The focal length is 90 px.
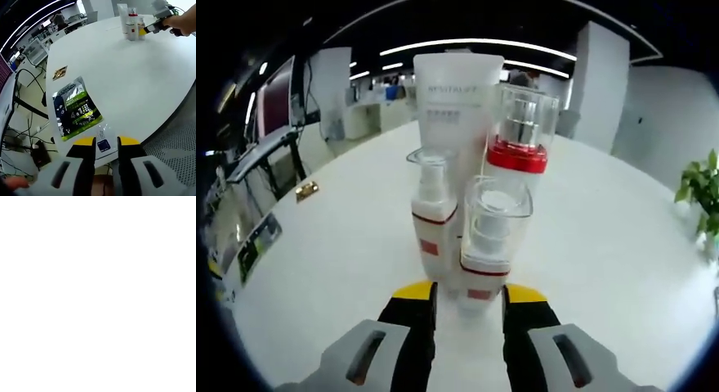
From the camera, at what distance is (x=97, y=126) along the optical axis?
0.579 feet

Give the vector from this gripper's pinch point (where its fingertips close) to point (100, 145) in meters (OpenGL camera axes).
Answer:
(-0.007, -0.044, -0.031)

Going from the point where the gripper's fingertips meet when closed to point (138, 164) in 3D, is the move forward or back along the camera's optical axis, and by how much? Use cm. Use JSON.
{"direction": "back", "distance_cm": 7.6}

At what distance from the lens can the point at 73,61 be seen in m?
0.334

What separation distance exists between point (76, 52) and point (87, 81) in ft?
0.763

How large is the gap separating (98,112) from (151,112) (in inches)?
4.52

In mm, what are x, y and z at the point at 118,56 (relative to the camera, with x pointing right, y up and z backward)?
(68, 143, -266)

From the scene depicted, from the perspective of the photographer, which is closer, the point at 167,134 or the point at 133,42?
the point at 167,134

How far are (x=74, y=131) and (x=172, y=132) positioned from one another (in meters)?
0.215

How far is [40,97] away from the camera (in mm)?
1521

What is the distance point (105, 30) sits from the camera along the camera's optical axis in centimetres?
47.1

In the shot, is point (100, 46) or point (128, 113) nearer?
point (128, 113)

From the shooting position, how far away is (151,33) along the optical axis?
31.3 centimetres

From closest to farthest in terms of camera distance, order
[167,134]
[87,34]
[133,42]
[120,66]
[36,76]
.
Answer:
1. [167,134]
2. [120,66]
3. [133,42]
4. [87,34]
5. [36,76]

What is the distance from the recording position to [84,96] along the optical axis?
0.222 meters

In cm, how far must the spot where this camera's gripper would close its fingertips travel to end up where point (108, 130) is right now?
4.5

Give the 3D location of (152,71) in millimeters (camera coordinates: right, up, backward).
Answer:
(150, 73, -196)

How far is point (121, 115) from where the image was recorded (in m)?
0.172

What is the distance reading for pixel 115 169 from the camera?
122 millimetres

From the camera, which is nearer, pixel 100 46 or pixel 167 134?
pixel 167 134

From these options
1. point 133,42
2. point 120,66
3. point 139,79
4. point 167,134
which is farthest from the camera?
point 133,42

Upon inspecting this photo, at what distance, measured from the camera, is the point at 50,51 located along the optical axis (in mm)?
599

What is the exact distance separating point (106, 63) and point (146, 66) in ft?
0.414

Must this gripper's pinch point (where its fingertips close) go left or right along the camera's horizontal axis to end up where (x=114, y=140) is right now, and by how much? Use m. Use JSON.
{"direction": "right", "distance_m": 0.019}

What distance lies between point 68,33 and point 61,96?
0.951 meters

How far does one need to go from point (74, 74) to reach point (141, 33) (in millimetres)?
317

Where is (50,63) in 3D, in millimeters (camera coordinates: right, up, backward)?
(-290, 203, -431)
